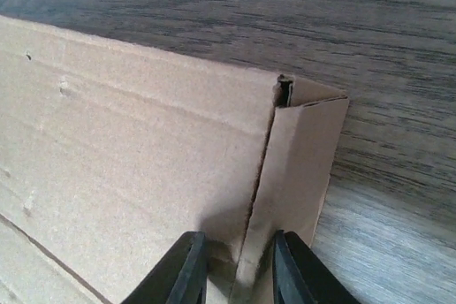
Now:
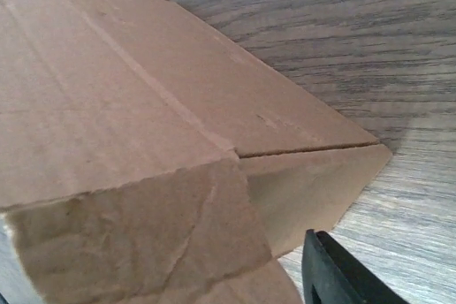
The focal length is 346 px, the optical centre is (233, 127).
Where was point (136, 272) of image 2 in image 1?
on the gripper
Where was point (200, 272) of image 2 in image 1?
moved
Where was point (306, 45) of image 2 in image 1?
[365, 8]
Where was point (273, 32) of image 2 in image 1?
out of view
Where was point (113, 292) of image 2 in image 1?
on the gripper
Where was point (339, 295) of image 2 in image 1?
on the gripper
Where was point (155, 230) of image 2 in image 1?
moved
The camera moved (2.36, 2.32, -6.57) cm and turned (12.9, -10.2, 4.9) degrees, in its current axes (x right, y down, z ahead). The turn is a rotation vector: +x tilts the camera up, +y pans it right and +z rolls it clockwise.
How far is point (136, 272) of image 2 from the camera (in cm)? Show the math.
In image 1: it moves with the camera, so can't triangulate
Depth by eye ≈ 5.5 cm
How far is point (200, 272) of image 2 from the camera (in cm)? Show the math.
In image 1: it moved, so can't triangulate
Depth by eye ≈ 6.0 cm
